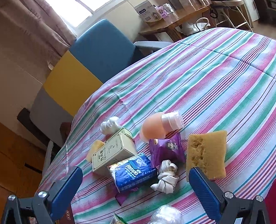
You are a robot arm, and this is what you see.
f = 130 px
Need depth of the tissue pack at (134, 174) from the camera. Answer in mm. About 185 mm
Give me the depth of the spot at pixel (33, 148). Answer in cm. About 118.3 cm
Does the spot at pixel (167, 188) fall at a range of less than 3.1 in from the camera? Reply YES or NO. NO
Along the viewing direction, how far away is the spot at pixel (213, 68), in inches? About 10.7 in
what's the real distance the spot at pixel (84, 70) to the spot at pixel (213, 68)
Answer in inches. About 33.9 in
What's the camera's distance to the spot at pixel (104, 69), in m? About 0.890 m
